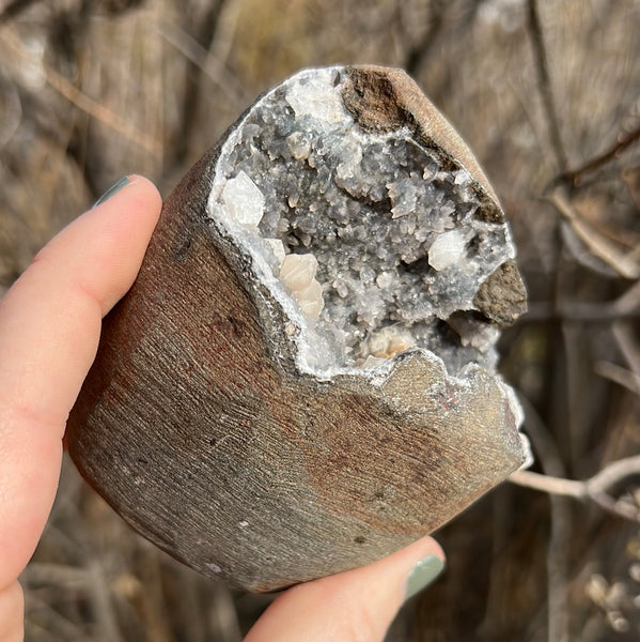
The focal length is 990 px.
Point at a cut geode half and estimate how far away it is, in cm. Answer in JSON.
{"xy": [311, 340], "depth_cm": 17.1}
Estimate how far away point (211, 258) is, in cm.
17.1
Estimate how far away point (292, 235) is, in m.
0.181
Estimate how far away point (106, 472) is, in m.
0.193
